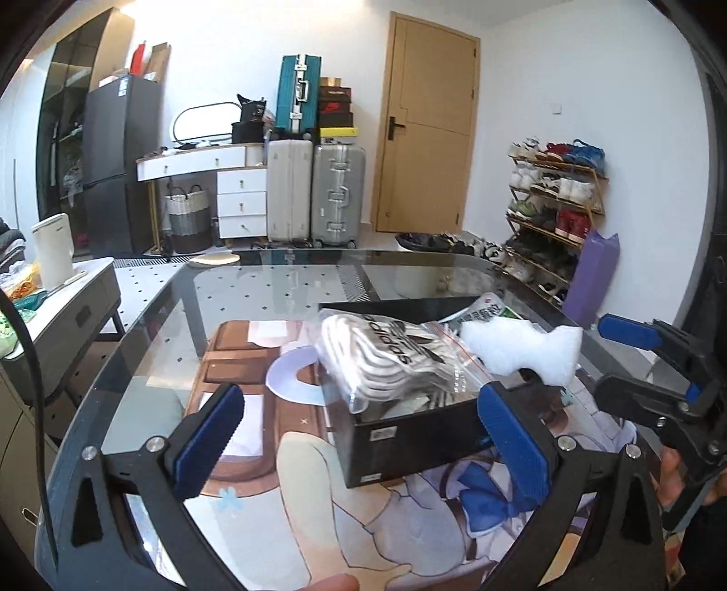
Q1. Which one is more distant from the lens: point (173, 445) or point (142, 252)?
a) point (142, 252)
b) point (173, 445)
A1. a

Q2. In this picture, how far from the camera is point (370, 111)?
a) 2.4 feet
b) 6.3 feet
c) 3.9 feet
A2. b

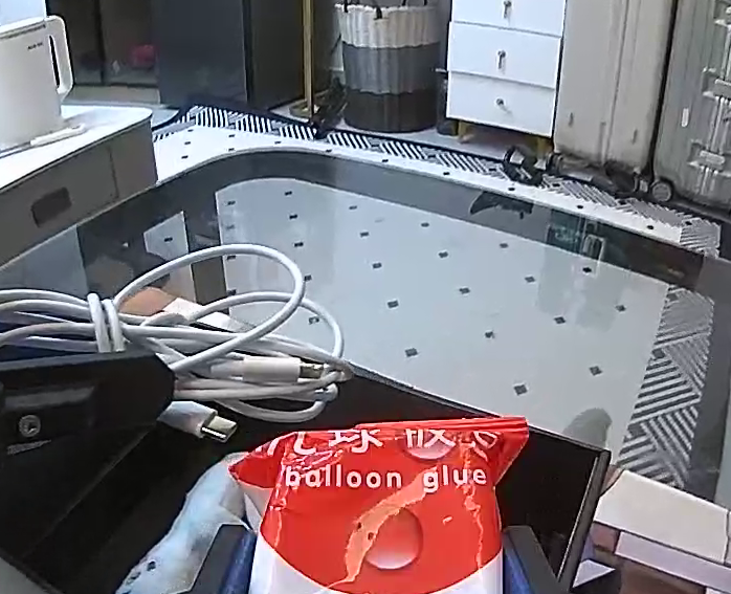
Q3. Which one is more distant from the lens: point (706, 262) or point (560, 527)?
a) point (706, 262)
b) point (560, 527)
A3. a

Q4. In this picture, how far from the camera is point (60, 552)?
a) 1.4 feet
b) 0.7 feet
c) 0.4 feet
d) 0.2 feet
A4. b

